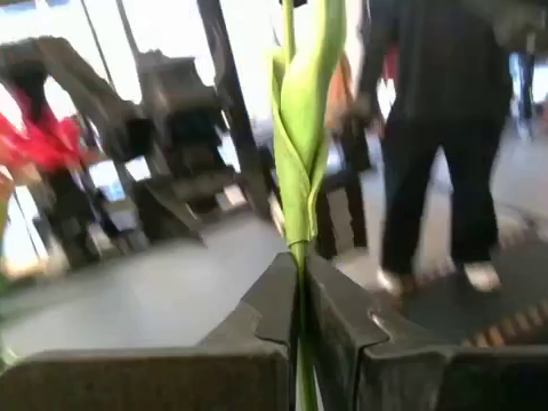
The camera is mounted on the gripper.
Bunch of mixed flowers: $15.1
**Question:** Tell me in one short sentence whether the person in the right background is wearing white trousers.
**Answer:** No, the trousers are dark.

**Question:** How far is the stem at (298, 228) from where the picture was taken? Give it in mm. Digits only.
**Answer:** 104

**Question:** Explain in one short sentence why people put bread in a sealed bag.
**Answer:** A sealed bag keeps bread from drying out too quickly.

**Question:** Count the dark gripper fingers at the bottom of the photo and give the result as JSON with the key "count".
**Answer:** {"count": 2}

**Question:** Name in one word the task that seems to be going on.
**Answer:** Grasping

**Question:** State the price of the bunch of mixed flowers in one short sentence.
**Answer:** The bunch of mixed flowers costs $15.1.

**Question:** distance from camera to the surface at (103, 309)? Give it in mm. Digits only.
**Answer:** 558

